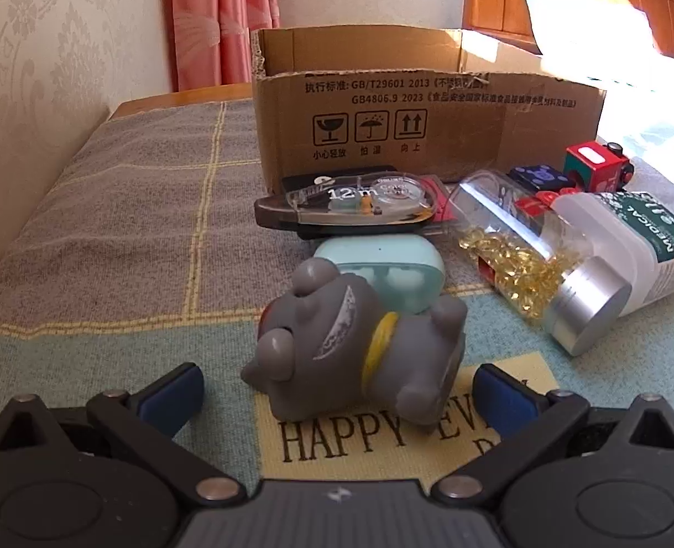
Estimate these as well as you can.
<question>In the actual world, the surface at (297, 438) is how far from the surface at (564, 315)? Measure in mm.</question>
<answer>~113 mm.</answer>
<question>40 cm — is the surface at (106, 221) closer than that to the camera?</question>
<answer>Yes.</answer>
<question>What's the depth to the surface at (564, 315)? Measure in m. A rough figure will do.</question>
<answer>~0.15 m.</answer>
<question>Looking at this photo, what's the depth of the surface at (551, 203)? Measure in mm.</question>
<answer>~200 mm.</answer>
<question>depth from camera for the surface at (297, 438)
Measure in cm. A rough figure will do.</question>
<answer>~14 cm.</answer>
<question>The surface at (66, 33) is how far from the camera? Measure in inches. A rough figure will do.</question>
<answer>~11 in.</answer>
